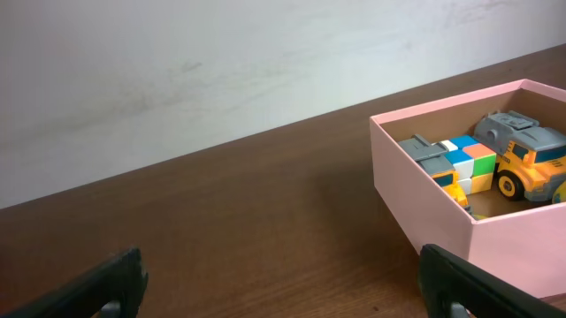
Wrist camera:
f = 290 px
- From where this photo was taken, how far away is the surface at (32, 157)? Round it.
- Roughly 56 cm from the viewpoint.
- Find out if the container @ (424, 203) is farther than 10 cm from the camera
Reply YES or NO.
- YES
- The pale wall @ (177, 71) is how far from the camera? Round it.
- It's 54 cm away.
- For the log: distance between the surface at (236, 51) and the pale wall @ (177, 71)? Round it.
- Close to 12 cm.
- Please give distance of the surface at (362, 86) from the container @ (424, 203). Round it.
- Close to 44 cm.
